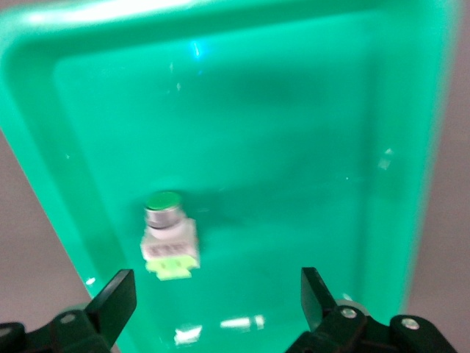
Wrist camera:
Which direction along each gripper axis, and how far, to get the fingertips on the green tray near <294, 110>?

2.0 inches to the right / 4.2 inches up / 1.9 inches forward.

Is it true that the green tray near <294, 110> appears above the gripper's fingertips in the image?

Yes.

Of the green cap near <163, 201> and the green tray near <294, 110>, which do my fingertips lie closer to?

The green cap.

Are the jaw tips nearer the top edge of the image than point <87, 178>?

No.

